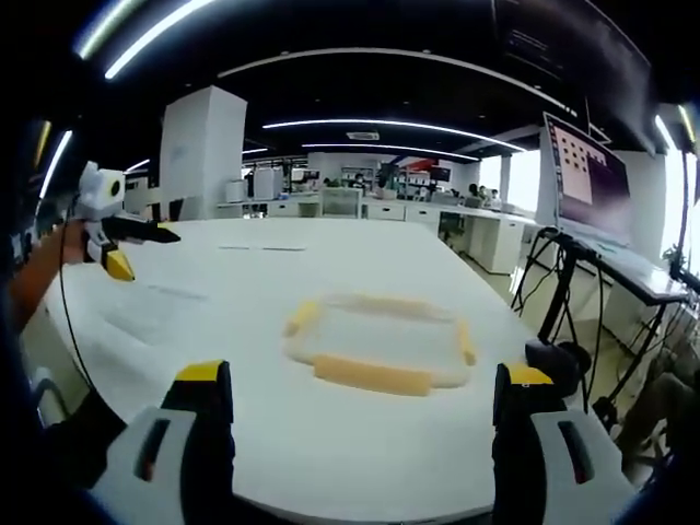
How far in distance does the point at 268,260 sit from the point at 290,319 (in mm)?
277

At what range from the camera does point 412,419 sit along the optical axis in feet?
0.532

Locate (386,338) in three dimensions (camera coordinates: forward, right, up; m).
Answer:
(0.273, 0.029, -0.088)

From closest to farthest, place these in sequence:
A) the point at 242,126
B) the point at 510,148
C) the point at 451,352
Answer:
the point at 451,352 < the point at 242,126 < the point at 510,148

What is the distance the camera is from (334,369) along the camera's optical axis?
0.711ft

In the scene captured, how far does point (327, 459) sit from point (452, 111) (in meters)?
4.868

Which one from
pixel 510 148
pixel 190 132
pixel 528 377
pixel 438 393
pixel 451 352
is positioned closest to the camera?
pixel 528 377

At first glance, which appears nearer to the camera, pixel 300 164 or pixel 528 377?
pixel 528 377

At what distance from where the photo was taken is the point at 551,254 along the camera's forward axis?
282.4cm

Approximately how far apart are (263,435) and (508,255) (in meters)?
3.061

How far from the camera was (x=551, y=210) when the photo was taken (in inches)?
113.60

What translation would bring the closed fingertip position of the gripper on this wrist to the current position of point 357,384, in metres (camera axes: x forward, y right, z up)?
(0.073, -0.017, -0.057)

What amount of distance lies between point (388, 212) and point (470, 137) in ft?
13.984

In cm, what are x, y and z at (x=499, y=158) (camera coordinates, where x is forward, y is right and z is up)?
(493.8, 368.1, 294.1)

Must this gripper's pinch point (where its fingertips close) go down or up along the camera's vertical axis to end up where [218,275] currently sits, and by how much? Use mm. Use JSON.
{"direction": "up", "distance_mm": 37}

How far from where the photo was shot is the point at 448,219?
337.7 centimetres

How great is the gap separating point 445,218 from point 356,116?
3008 millimetres

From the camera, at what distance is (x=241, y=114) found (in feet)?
9.274

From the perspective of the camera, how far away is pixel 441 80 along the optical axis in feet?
7.912

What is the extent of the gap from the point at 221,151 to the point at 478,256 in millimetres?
4036

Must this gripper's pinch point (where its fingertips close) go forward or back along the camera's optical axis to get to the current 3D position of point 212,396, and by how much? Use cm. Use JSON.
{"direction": "back", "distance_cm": 6.4}

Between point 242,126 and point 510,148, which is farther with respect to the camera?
point 510,148

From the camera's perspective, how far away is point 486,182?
5.214 metres

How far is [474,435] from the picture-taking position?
5.41 inches

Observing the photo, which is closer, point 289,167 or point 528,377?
point 528,377

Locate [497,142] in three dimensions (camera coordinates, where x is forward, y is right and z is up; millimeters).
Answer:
(4294, 3239, 3001)

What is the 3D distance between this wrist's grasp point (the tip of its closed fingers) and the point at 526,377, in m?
0.081
